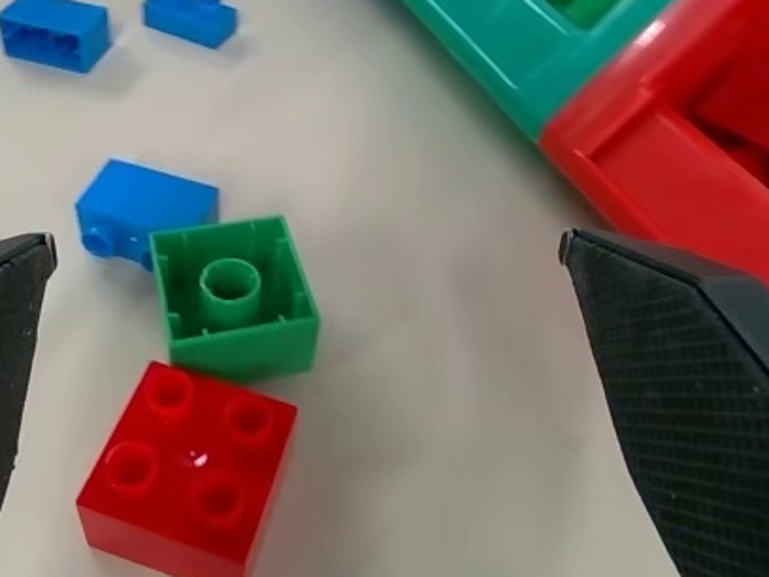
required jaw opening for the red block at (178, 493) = 3.1 centimeters
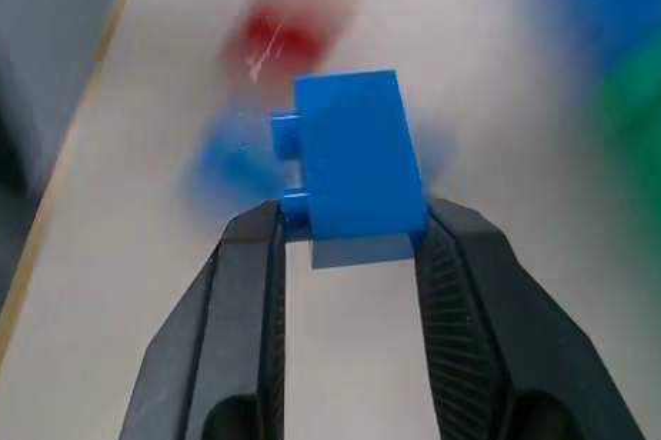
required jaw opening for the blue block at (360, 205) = 1.9 centimeters
